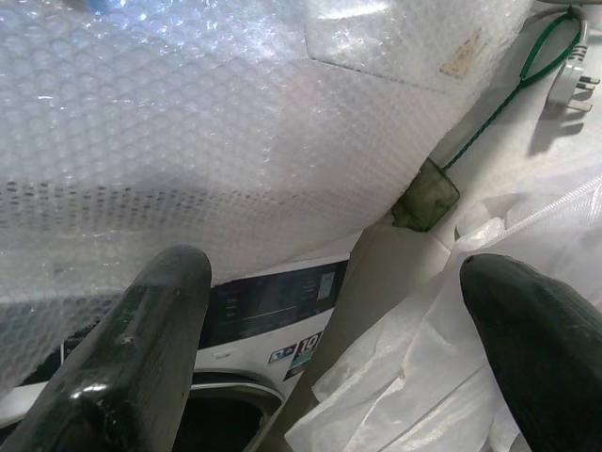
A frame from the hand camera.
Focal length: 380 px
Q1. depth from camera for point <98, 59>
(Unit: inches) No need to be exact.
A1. 7 in.

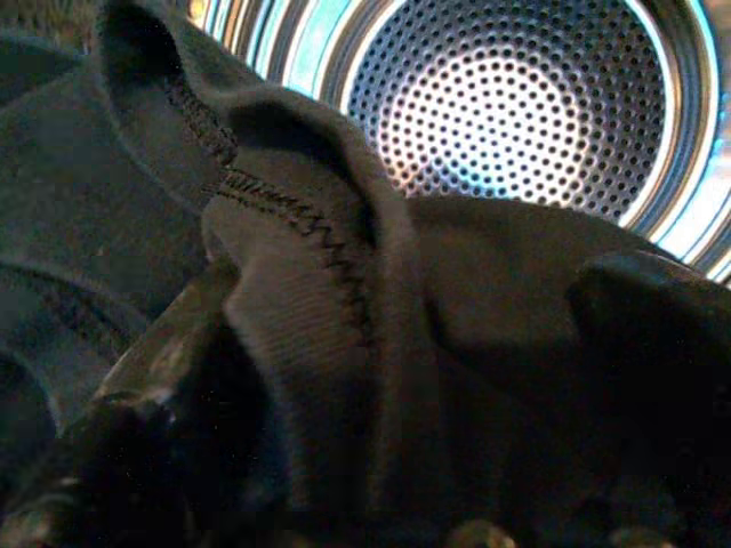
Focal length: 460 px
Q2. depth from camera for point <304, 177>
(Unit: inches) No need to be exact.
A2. 3 in.

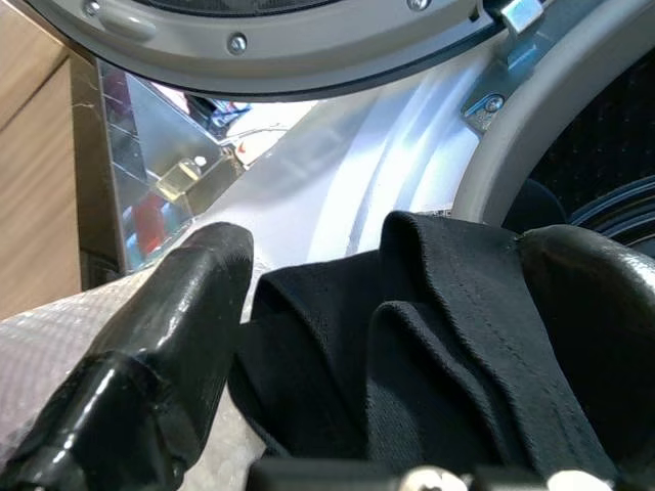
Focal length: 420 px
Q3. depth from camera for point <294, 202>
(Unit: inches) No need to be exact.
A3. 9 in.

